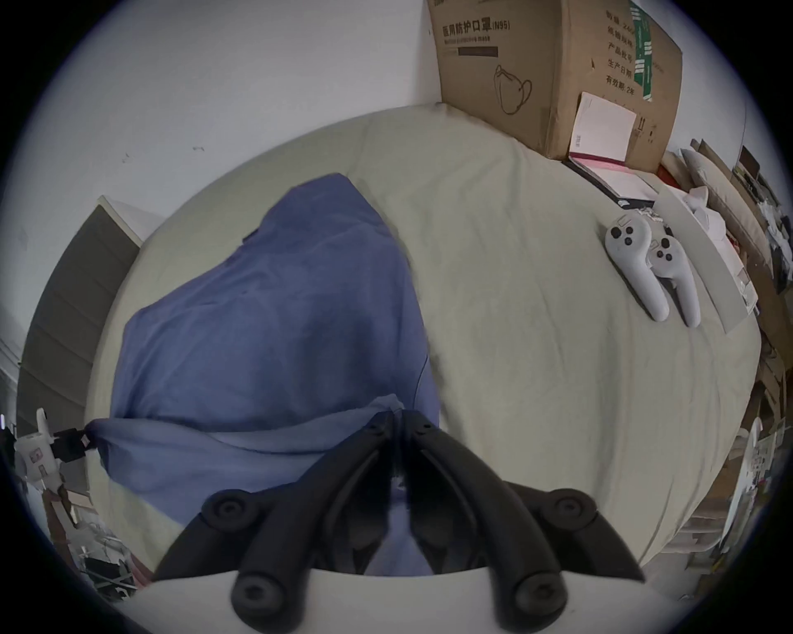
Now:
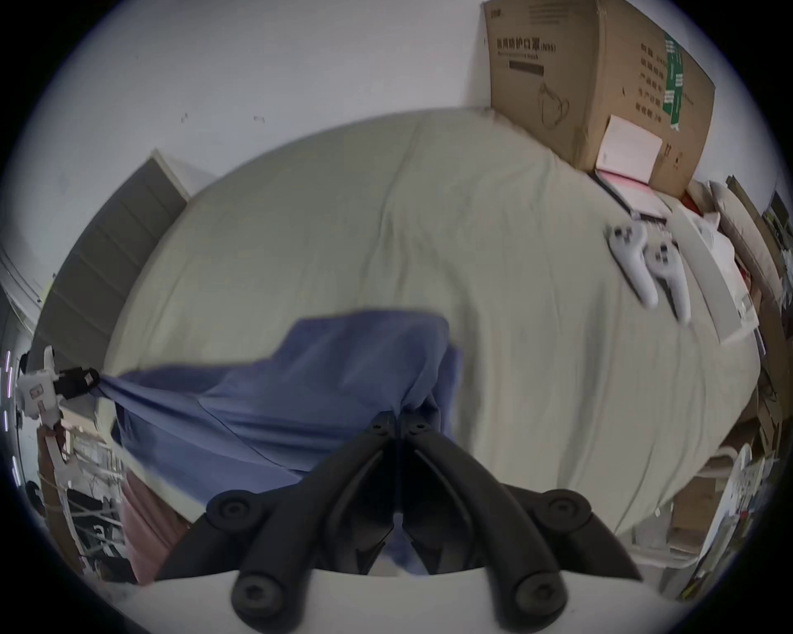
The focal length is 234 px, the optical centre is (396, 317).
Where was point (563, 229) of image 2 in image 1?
[551, 238]
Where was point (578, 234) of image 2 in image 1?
[570, 240]
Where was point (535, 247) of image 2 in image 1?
[522, 271]
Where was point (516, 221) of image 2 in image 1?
[492, 236]
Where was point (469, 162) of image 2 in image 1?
[424, 166]
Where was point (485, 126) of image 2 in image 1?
[439, 122]
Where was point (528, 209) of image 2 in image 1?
[505, 217]
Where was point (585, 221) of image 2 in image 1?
[574, 221]
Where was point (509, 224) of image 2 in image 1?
[484, 242]
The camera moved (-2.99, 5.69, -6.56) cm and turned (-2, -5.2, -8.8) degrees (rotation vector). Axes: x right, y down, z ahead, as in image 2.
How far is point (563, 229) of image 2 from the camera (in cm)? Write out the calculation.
Same point in image 1: (551, 238)
Lens distortion: too large to triangulate
Estimated depth ≈ 26.3 cm
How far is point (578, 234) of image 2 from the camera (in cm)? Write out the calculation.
Same point in image 1: (570, 240)
Lens distortion: too large to triangulate
Estimated depth ≈ 25.6 cm
